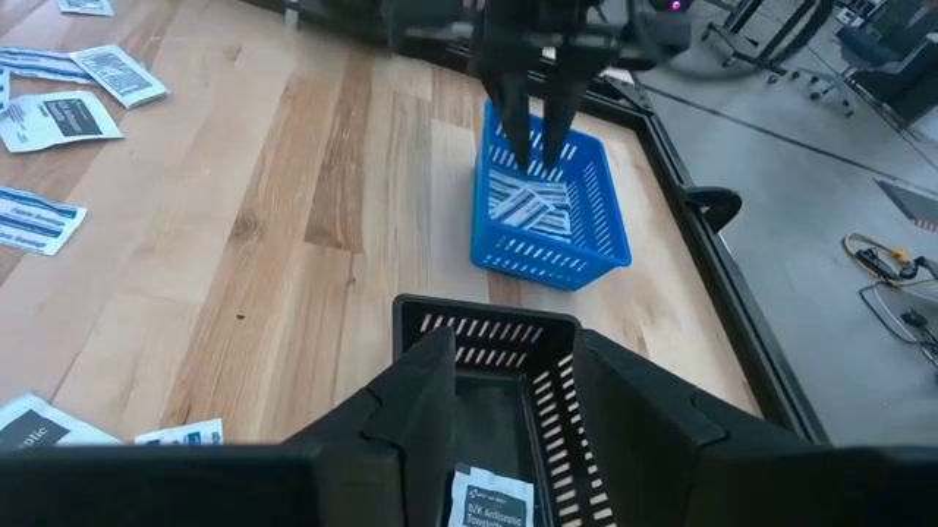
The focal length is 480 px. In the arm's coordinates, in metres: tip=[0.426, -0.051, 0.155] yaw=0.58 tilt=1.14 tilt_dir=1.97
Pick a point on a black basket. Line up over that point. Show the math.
Black basket: at (484, 316)
Going straight down, the gripper lands at: (364, 526)
Error right in the picture ≈ 0.042 m
Error up in the picture ≈ 0.098 m
Picture right, in the arm's axes = (cos(yaw), sin(yaw)) = (cos(0.58), sin(0.58)) = (0.836, 0.548)
Picture up, in the arm's axes = (-sin(yaw), cos(yaw)) = (-0.548, 0.836)
Move = error right × picture right + error up × picture up = 0.042 × (0.836, 0.548) + 0.098 × (-0.548, 0.836) = (-0.019, 0.105) m
Goal = tip + move = (0.426, -0.051) + (-0.019, 0.105) = (0.407, 0.054) m
Distance to move = √((-0.019)² + 0.105²) = 0.107 m
Lined up before moving (within 0.02 m)? 0.107 ≥ 0.02, so no
